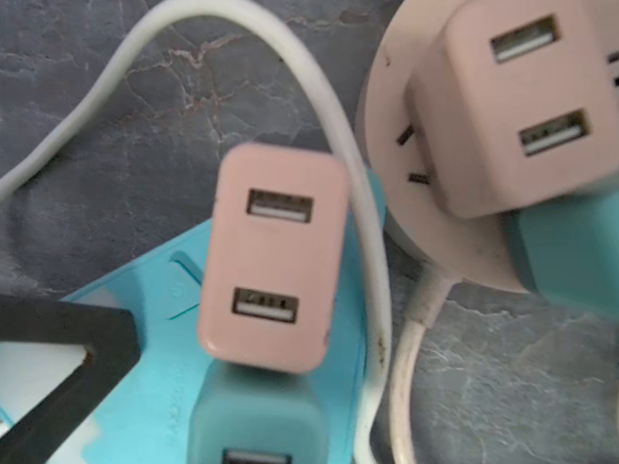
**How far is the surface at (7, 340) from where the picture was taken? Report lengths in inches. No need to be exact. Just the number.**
3

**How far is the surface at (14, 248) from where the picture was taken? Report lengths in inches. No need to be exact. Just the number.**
7

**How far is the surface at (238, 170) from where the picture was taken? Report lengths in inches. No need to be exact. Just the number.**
3

